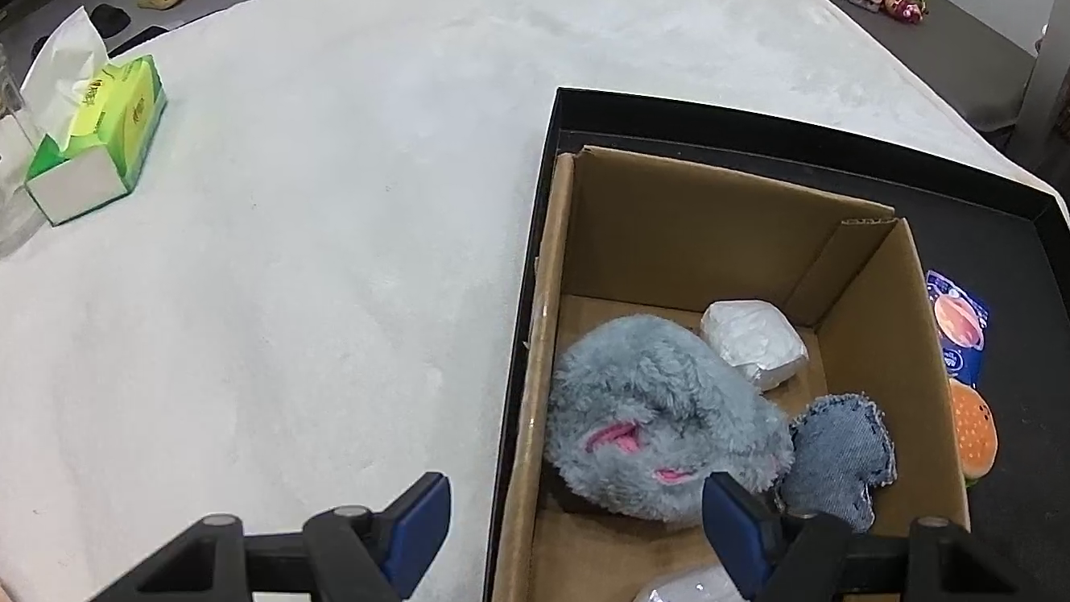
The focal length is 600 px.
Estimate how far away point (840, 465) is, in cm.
22.2
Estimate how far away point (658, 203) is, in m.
0.25
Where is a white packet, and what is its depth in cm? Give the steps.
Pixel: (756, 340)
Endpoints: (718, 301), (791, 377)
Size in pixels = √((791 − 718)² + (377 − 301)²) = 105 px
Actual size ≈ 5.0 cm
Depth = focal length × actual size ÷ size in pixels = 600 × 5.0 ÷ 105 = 28.6 cm
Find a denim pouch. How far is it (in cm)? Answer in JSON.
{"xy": [840, 457], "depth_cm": 22.2}
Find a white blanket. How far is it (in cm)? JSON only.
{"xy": [305, 207], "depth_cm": 34.6}
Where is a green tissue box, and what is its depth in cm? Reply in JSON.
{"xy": [100, 139], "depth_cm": 31.5}
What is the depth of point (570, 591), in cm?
22.9
